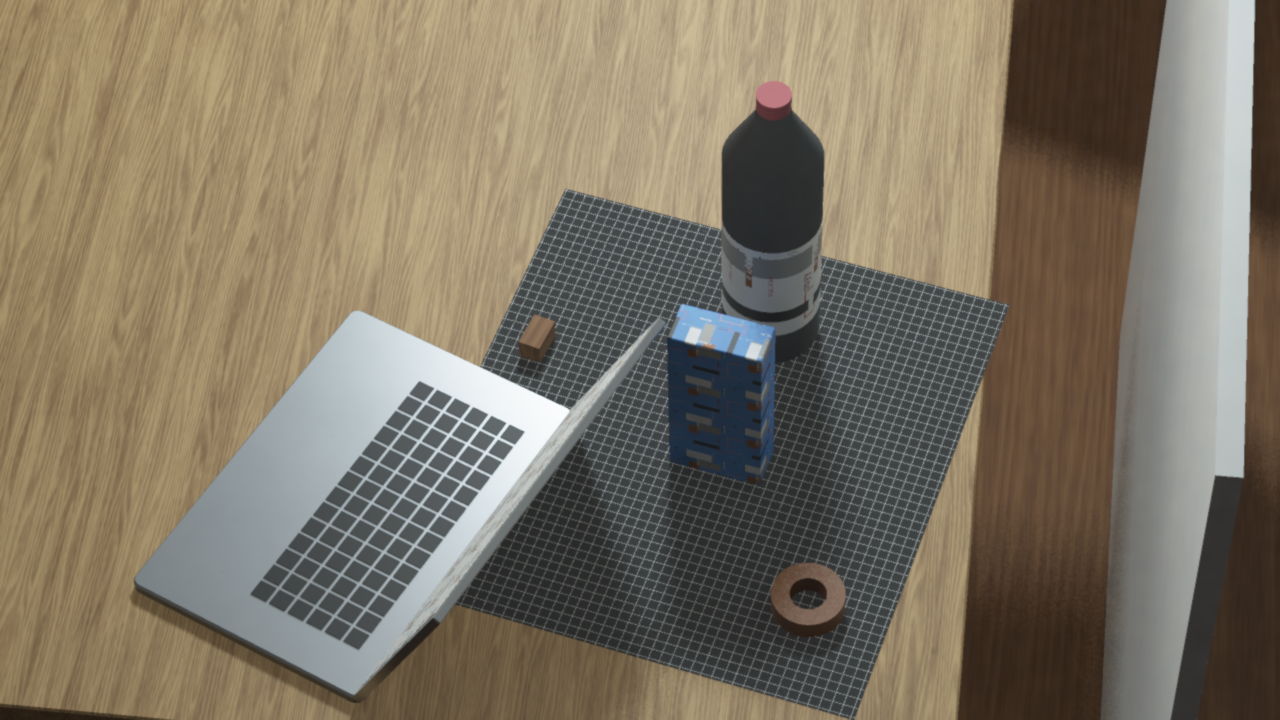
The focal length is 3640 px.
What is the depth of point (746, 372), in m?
3.051
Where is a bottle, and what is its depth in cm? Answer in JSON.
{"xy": [773, 222], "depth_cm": 310.0}
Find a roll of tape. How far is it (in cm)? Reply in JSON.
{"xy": [808, 617], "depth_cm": 306.7}
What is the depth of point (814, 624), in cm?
306.2
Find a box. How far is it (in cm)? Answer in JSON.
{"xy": [721, 394], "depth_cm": 308.7}
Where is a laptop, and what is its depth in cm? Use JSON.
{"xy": [366, 503], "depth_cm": 315.4}
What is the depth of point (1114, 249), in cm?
440.1
